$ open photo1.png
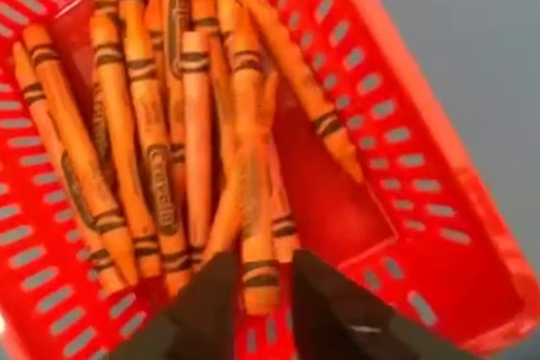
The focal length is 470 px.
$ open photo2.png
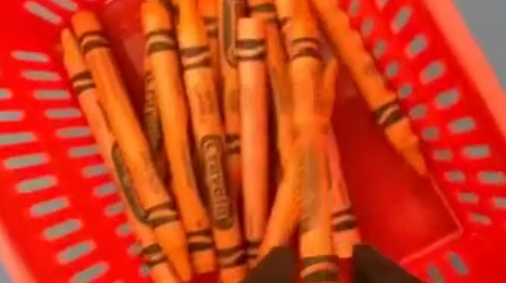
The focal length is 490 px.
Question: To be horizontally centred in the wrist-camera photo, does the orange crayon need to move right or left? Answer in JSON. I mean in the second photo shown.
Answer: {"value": "right"}

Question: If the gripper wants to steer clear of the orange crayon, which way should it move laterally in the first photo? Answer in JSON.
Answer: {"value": "right"}

